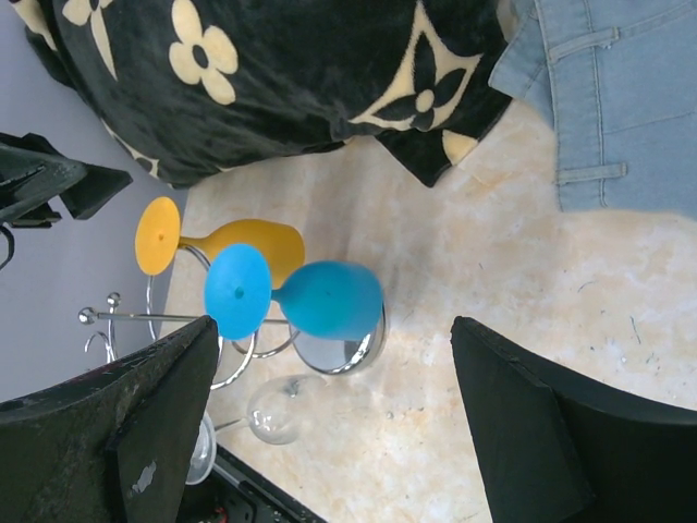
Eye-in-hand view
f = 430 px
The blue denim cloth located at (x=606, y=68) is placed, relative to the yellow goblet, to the right in this shot.
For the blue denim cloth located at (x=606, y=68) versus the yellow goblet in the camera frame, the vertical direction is up.
